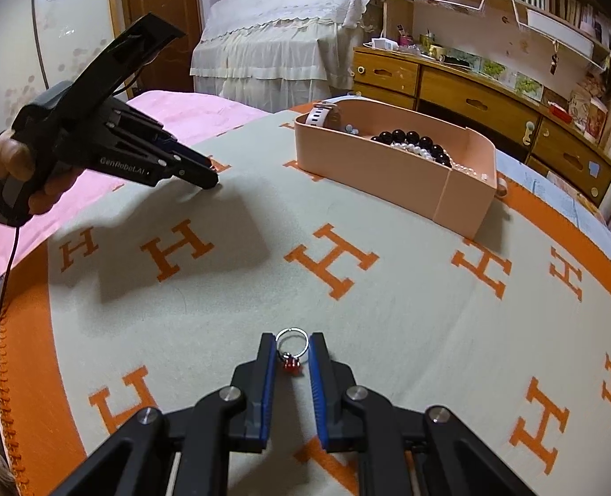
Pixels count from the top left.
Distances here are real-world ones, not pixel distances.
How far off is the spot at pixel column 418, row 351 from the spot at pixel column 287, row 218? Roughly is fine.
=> The distance is about 5 inches.
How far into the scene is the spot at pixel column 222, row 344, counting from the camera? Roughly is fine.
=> It's 5 inches away.
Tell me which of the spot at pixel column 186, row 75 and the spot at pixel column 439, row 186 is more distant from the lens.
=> The more distant is the spot at pixel column 186, row 75.
